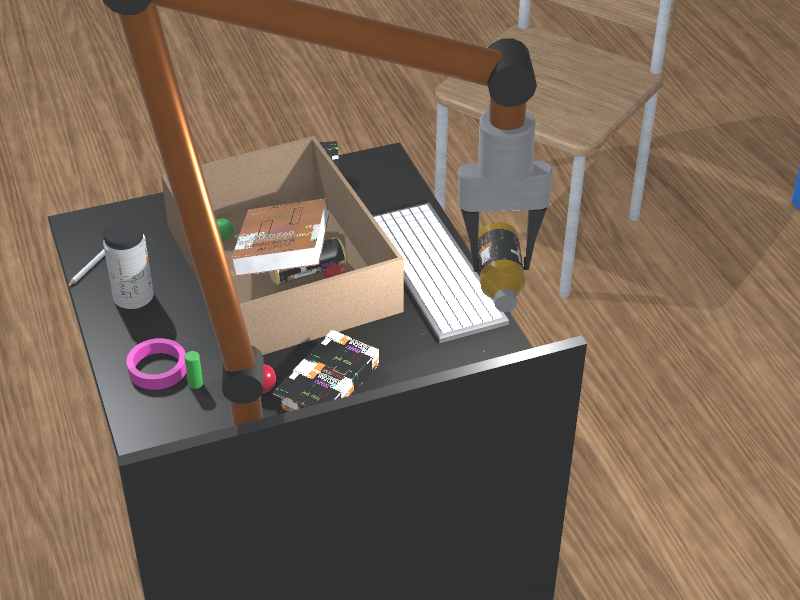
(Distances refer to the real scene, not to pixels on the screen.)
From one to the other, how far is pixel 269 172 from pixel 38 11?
2256mm

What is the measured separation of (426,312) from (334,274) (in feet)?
0.60

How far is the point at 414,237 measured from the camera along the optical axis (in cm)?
250.7

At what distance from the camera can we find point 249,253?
7.702 ft

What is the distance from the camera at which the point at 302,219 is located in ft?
8.02

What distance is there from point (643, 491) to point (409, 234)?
33.91 inches

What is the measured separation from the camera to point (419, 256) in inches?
97.10

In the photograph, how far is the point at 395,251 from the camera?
2314 millimetres

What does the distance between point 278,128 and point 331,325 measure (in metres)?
1.77

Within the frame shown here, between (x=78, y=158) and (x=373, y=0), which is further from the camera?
(x=373, y=0)

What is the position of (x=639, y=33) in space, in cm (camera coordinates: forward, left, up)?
(440.3, -77.4, 86.1)

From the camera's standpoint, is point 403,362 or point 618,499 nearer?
point 403,362

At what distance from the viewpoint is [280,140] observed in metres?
3.94

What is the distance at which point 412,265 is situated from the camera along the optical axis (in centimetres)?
245.0

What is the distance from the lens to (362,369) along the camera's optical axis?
2.22m

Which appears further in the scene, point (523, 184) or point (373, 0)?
point (373, 0)

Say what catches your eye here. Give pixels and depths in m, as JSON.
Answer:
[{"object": "pen", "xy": [87, 267], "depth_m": 2.451}, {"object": "box", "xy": [327, 373], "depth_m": 2.211}]

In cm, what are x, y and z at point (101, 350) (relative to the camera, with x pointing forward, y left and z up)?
(230.2, 50.4, -8.5)
